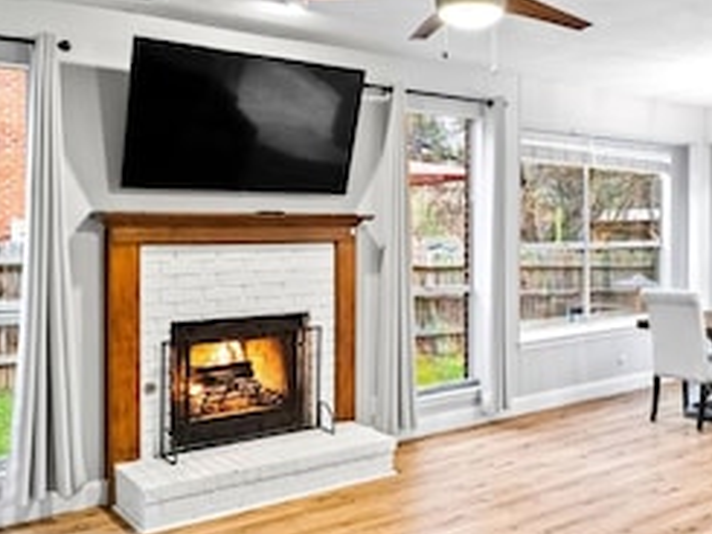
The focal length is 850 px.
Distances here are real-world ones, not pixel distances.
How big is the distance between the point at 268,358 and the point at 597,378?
3.07 meters

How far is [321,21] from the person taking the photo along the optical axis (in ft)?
15.3

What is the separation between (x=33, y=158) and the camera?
4282 mm

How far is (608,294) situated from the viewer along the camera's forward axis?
719cm

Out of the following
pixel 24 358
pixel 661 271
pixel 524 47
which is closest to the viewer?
pixel 24 358

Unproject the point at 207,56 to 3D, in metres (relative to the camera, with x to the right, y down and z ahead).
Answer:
(-0.75, -1.11, 4.54)

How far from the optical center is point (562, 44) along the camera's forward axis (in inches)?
199

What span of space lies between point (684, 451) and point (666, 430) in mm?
520

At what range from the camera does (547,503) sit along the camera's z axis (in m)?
4.36

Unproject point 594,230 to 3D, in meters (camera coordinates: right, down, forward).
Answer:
(2.06, -0.31, 7.05)

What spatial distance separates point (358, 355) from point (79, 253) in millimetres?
1850

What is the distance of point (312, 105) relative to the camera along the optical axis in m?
4.96

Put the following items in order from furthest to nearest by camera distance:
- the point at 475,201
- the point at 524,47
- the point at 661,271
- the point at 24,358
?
the point at 661,271 → the point at 475,201 → the point at 524,47 → the point at 24,358

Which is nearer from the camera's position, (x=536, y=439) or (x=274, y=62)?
(x=274, y=62)

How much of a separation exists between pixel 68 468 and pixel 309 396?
141 cm

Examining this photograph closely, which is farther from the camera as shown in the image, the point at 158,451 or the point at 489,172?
the point at 489,172

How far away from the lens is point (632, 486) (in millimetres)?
4577

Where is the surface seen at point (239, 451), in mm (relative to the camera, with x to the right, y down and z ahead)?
(-605, 1001, 4747)

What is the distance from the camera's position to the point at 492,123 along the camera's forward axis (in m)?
6.08

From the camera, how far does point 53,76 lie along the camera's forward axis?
169 inches

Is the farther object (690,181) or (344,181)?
(690,181)

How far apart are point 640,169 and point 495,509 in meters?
4.15

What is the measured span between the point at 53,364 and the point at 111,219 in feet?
2.52
